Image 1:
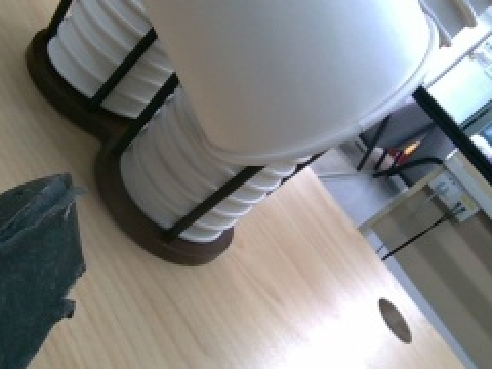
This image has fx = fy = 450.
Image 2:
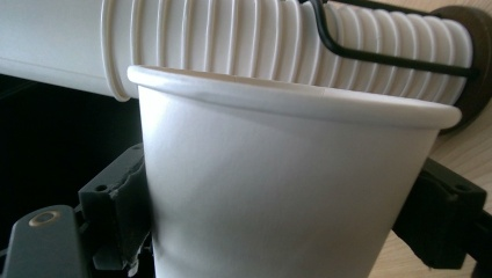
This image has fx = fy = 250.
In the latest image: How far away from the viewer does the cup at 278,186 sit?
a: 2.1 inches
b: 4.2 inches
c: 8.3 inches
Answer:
a
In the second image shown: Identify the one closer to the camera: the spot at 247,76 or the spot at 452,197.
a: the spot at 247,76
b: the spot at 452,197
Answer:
b
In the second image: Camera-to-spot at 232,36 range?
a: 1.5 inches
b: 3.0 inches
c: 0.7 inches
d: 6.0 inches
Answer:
d
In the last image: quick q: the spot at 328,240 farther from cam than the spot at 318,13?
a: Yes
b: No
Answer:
b
